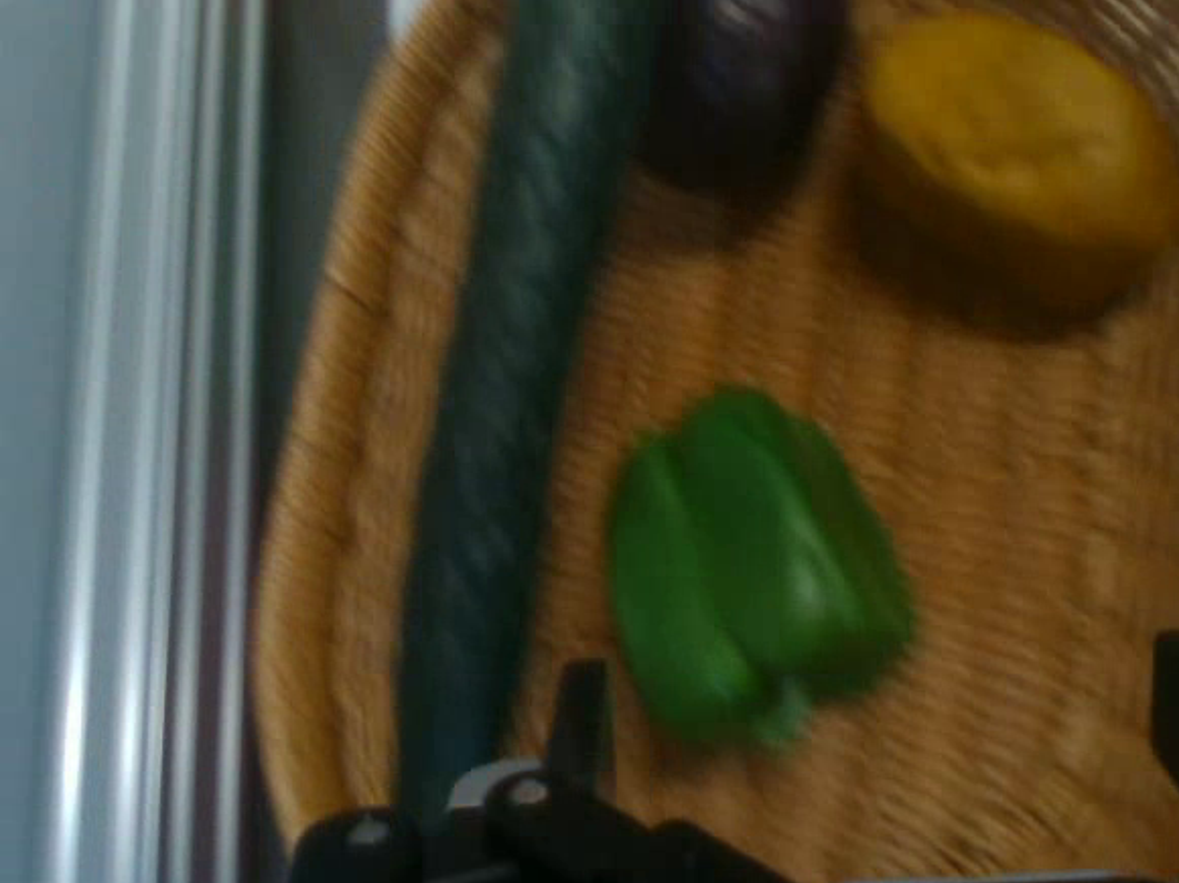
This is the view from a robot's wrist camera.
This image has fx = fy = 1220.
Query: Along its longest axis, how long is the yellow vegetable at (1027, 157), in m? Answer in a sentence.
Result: In the real world, the longest dimension of the yellow vegetable at (1027, 157) is about 0.092 metres.
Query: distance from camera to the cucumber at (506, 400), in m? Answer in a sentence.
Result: From the lens, the cucumber at (506, 400) is about 0.292 metres away.
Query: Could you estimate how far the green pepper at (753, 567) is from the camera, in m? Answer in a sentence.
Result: The estimated depth of the green pepper at (753, 567) from the camera is 0.302 metres.
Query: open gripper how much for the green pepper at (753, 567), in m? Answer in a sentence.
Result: The real-world width of the green pepper at (753, 567) is close to 0.075 metres.
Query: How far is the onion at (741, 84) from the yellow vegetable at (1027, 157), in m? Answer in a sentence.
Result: The straight-line distance between the onion at (741, 84) and the yellow vegetable at (1027, 157) is 0.082 metres.
